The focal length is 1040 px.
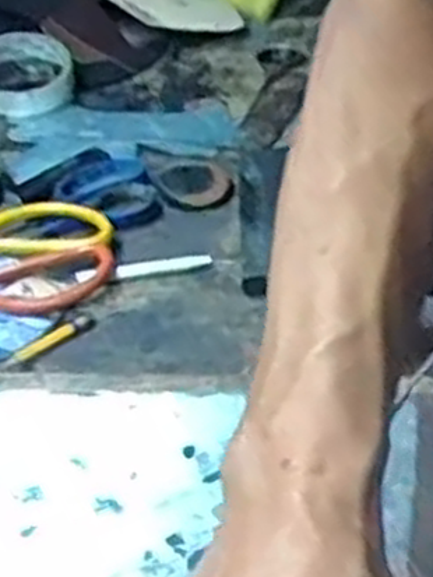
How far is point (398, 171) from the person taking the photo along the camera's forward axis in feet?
1.20

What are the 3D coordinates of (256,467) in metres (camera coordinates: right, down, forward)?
(0.013, 0.058, 0.339)

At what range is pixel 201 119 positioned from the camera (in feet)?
2.86

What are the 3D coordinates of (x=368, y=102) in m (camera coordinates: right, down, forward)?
(0.055, -0.068, 0.375)

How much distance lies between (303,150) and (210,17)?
25.16 inches

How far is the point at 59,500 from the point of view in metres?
0.50

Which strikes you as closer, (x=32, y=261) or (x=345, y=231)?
(x=345, y=231)

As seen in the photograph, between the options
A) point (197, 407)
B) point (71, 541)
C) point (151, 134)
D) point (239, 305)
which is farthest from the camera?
point (151, 134)

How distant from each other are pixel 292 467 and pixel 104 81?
2.112ft

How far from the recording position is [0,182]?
0.74 m

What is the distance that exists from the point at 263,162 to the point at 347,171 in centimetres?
39.1

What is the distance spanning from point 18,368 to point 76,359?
33 millimetres

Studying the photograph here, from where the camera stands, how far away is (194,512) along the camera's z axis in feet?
1.59

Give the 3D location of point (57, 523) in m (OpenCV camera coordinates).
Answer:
(-0.073, 0.109, 0.489)

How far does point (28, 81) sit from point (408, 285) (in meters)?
0.61

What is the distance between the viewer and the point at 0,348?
62.7cm

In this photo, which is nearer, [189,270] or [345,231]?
[345,231]

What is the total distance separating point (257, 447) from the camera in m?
0.34

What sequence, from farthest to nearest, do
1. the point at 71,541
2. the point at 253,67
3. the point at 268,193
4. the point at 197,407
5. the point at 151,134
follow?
the point at 253,67, the point at 151,134, the point at 268,193, the point at 197,407, the point at 71,541

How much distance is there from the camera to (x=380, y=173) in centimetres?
36.7

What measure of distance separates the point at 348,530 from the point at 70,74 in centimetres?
65.9

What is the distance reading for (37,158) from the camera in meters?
0.79

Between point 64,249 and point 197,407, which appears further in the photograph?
point 64,249
